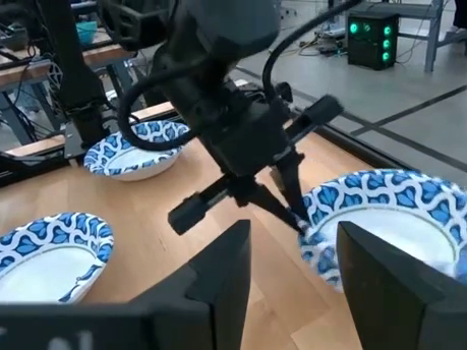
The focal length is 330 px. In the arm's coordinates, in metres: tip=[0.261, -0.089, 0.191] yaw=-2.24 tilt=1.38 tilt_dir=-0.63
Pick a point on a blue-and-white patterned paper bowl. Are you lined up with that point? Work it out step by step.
Blue-and-white patterned paper bowl: pixel (39, 266)
Spot straight below the gripper: below the image
Error right in the image ≈ -0.331 m
Error up in the image ≈ 0.205 m
Image right, in the arm's axes = (cos(yaw), sin(yaw)) = (cos(-2.24), sin(-2.24)) = (-0.620, -0.784)
Image up, in the arm's axes = (-sin(yaw), cos(yaw)) = (0.784, -0.620)
Move = error right * image right + error up * image up = -0.331 * (-0.620, -0.784) + 0.205 * (0.784, -0.620) = (0.366, 0.132) m
New position = tip + move = (0.261, -0.089) + (0.366, 0.132) = (0.627, 0.043) m
Distance to move = sqrt(0.366^2 + 0.132^2) = 0.389 m
Lined up (within 0.02 m)? 0.389 >= 0.02, so no
